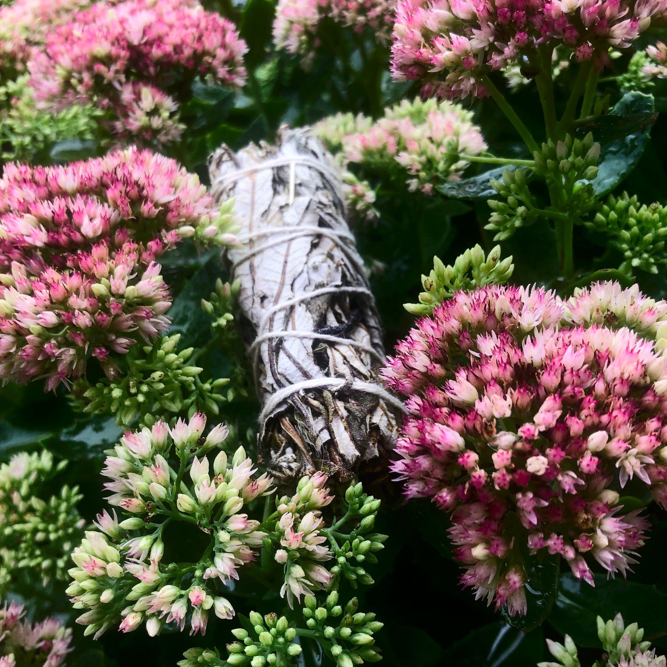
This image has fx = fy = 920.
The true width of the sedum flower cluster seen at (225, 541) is 7.7cm.
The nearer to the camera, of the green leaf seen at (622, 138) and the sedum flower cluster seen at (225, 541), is the sedum flower cluster.
